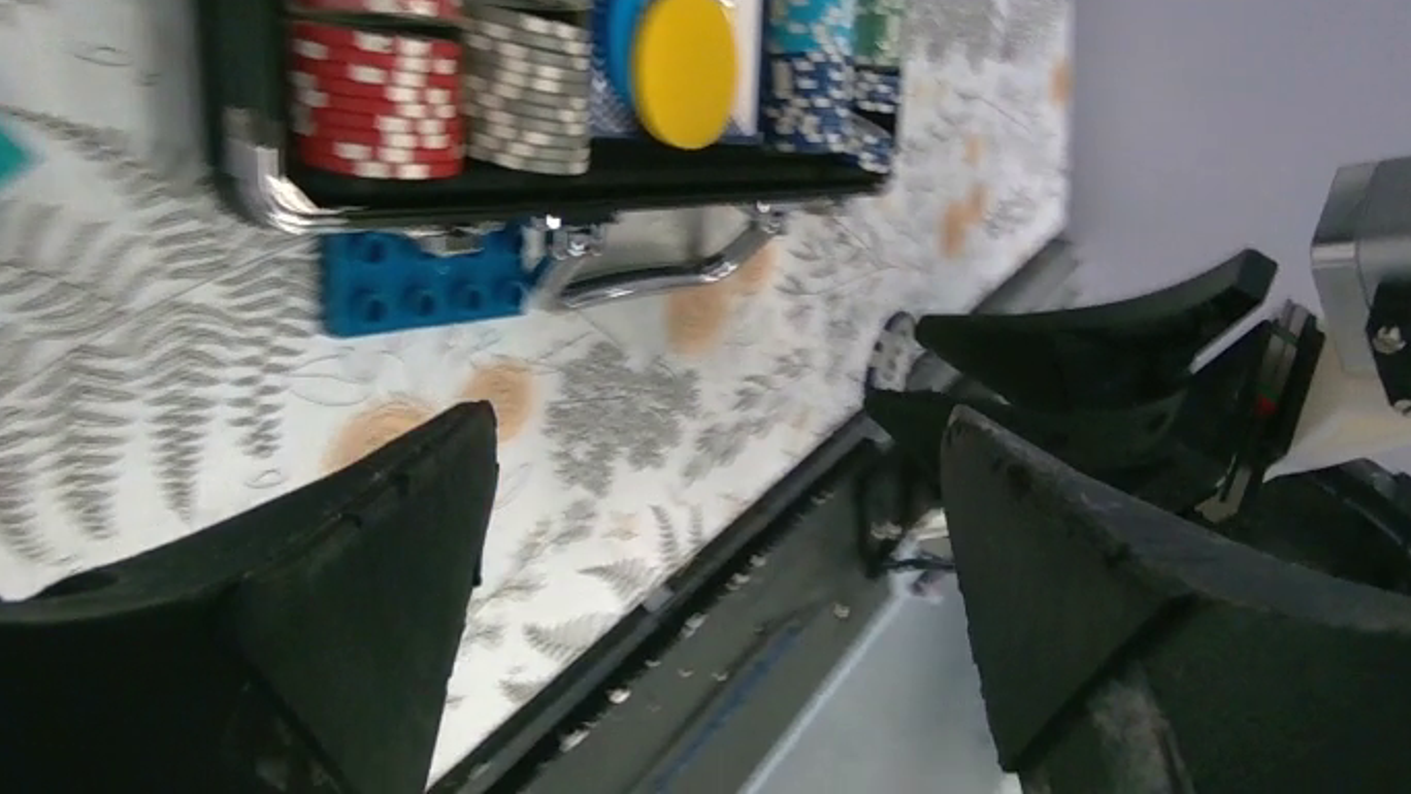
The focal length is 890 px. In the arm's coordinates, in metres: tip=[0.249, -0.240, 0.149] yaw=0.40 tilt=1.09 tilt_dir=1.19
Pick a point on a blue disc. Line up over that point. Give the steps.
Blue disc: pixel (634, 1)
Where the gripper would land: (284, 319)
Gap right in the picture ~ 0.095 m
Gap up in the picture ~ 0.087 m
Picture right, in the arm's axes = (cos(yaw), sin(yaw)) = (cos(0.40), sin(0.40)) = (0.921, 0.389)
Picture up, in the arm's axes = (-sin(yaw), cos(yaw)) = (-0.389, 0.921)
Move = gap right * picture right + gap up * picture up = 0.095 * (0.921, 0.389) + 0.087 * (-0.389, 0.921) = (0.054, 0.117) m
Goal = tip + move = (0.249, -0.240) + (0.054, 0.117) = (0.303, -0.123) m
Length of the move = sqrt(0.054**2 + 0.117**2) = 0.129 m
Lined up already (within 0.02 m)? 0.129 >= 0.02, so no
